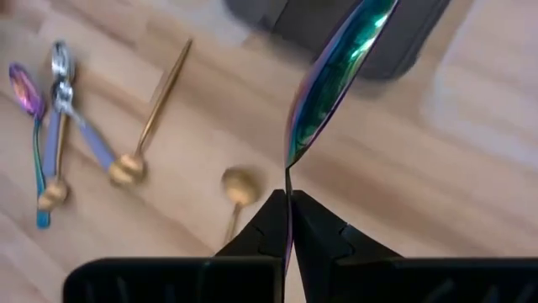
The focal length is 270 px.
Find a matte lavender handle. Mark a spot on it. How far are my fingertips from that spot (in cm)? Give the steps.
Where the fingertips would meet: pixel (292, 199), depth ≈ 10.9 cm
Matte lavender handle: pixel (53, 133), depth ≈ 33.9 cm
Ahead = object depth − fingertip depth = 33.9 − 10.9 = 23.0 cm
Right of the fingertips ≈ -27.9 cm
Down from the fingertips ≈ -4.3 cm
Distance = √(ahead² + right² + down²) = √(23.0² + (-27.9)² + (-4.3)²) = 36.4 cm
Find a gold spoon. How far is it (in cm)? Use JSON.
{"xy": [128, 167], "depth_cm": 29.6}
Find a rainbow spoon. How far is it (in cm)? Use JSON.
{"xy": [25, 88], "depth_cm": 33.8}
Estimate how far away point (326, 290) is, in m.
0.065
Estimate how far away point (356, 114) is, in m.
0.246
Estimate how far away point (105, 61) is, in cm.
32.9
